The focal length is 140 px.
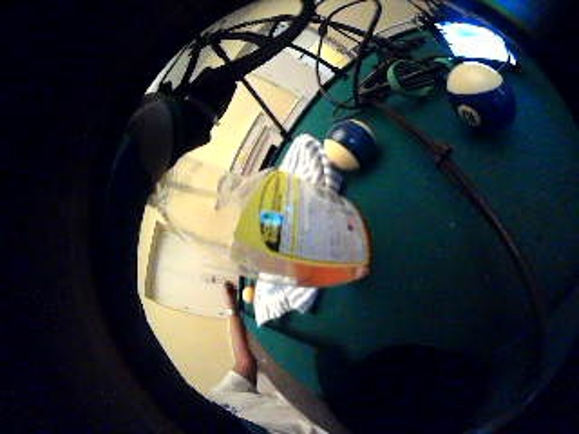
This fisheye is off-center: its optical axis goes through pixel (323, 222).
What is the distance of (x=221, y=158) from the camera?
6.745 ft

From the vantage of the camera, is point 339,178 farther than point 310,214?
Yes

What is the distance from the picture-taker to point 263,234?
66 mm

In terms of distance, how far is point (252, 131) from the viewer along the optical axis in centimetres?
207.4

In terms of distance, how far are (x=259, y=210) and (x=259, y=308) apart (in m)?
0.244

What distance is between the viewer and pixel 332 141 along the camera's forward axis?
0.130 m

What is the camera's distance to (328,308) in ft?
0.447

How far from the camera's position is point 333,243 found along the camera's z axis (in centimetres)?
8.9

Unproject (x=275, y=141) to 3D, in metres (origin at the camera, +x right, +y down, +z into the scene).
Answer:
(-0.943, -1.573, 2.356)

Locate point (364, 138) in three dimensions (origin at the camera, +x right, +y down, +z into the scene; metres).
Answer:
(0.040, -0.083, 0.119)

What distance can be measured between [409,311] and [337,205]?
99 mm

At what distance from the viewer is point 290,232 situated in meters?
0.074

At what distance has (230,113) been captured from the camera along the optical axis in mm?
1727

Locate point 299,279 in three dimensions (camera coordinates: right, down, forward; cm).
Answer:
(-1.5, 3.5, 8.0)

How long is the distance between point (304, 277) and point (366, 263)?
50 mm

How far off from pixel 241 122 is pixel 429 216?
3.061m

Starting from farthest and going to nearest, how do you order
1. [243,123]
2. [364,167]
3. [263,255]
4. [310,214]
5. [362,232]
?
1. [243,123]
2. [364,167]
3. [362,232]
4. [310,214]
5. [263,255]

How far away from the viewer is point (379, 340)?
0.264ft

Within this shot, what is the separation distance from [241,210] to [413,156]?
0.146m

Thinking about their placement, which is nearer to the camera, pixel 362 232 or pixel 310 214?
pixel 310 214

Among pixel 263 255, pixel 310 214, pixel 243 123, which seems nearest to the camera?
pixel 263 255

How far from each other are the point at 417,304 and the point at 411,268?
26mm

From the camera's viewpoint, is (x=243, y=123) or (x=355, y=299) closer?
(x=355, y=299)
